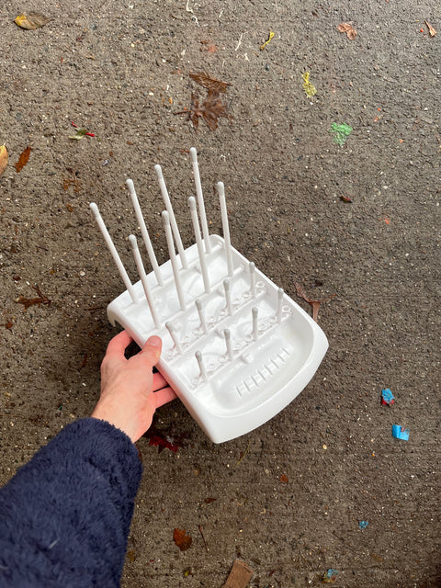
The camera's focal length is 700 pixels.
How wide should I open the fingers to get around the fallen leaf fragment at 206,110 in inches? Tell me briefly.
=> Roughly 3.3 inches.
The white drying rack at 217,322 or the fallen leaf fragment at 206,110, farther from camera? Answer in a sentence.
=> The fallen leaf fragment is the farther one.
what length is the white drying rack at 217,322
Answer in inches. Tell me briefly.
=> 13.6 inches.
